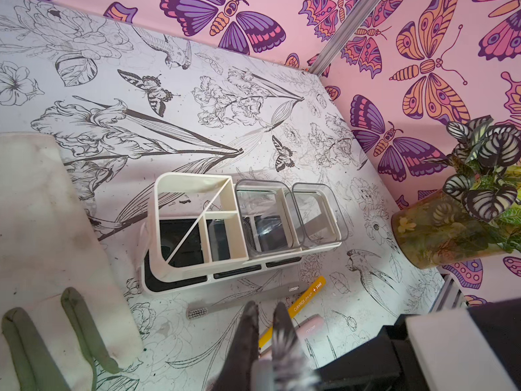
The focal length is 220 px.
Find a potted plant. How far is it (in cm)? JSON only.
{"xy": [488, 214], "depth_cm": 35.1}
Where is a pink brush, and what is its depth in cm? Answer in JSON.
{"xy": [311, 325], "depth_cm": 32.2}
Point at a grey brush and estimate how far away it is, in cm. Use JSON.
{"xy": [296, 287], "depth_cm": 33.5}
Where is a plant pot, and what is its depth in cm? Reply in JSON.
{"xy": [440, 236], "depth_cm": 49.0}
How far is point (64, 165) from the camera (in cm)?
25.5
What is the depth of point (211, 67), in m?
0.491
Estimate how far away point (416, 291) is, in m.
0.507
